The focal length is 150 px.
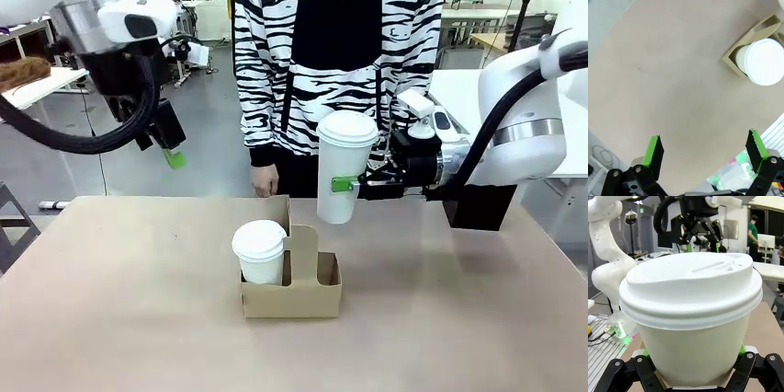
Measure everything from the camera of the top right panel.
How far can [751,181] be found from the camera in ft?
1.75

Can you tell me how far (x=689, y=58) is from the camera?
413mm

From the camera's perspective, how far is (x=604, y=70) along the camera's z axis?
43.9 centimetres

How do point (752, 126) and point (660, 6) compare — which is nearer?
point (660, 6)

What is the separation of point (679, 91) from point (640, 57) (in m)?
0.16

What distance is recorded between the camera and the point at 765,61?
0.24 metres

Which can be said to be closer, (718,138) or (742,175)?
(718,138)

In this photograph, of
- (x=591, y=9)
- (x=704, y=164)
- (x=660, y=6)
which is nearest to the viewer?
(x=660, y=6)

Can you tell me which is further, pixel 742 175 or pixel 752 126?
pixel 742 175

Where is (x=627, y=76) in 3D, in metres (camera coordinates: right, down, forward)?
(-0.183, -0.068, 0.437)

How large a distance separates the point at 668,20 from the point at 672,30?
0.04 m

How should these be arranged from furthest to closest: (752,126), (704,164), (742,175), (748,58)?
(742,175)
(704,164)
(752,126)
(748,58)

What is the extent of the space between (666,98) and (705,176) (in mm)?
328

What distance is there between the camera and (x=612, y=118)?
0.47 metres

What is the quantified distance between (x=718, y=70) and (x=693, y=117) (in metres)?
0.16

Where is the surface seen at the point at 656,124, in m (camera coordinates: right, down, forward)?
(-0.096, 0.085, 0.466)

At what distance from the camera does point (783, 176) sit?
78 millimetres

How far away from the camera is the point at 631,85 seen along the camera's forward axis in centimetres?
44.3

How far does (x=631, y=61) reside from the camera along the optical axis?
0.43 m

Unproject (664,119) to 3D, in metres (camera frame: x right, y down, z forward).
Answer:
(-0.068, 0.067, 0.460)

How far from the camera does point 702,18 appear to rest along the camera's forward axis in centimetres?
38.3

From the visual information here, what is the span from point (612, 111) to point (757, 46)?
1.537 ft

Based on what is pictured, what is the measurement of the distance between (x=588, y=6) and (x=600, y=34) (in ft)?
1.37
